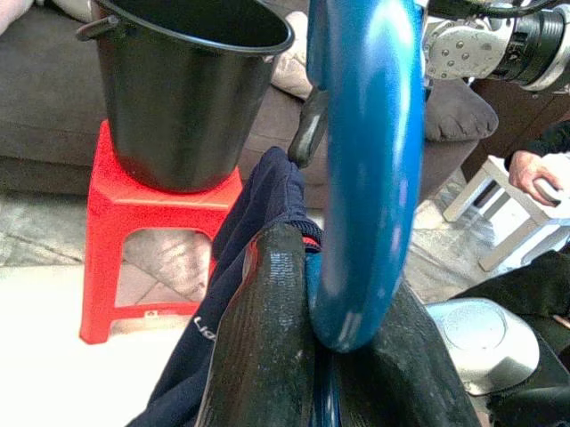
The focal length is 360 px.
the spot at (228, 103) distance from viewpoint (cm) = 54.0
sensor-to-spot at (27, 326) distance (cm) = 75.7
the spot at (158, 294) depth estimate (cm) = 91.0
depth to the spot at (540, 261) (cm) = 74.6
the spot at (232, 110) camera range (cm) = 55.8
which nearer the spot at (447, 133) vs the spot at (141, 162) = spot at (141, 162)
